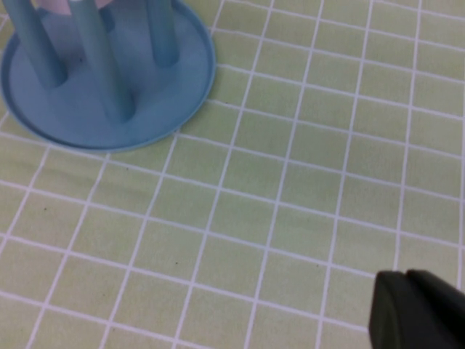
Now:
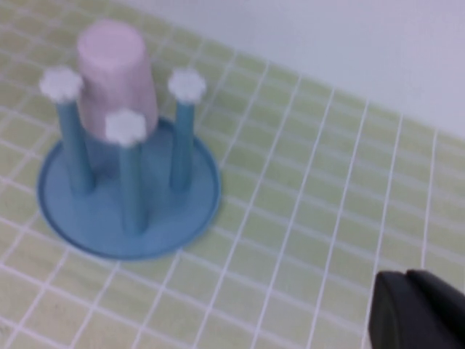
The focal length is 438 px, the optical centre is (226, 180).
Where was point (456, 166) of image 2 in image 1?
out of view
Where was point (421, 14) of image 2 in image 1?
out of view
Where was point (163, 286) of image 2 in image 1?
[163, 172]
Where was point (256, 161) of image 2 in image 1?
[253, 18]
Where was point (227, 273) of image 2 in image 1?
[234, 147]
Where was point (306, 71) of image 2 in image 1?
out of view
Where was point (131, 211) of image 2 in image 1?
[109, 91]
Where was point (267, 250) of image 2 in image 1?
[277, 118]
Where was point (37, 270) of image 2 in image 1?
[17, 173]
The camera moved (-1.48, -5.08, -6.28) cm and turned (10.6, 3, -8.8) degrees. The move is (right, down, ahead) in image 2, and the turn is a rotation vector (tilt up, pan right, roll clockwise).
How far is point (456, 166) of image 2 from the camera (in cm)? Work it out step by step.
In image 1: out of view, so can't triangulate
Estimated depth ~ 56.4 cm
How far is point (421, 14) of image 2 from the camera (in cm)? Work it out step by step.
In image 1: out of view, so can't triangulate
Estimated depth ~ 49.8 cm
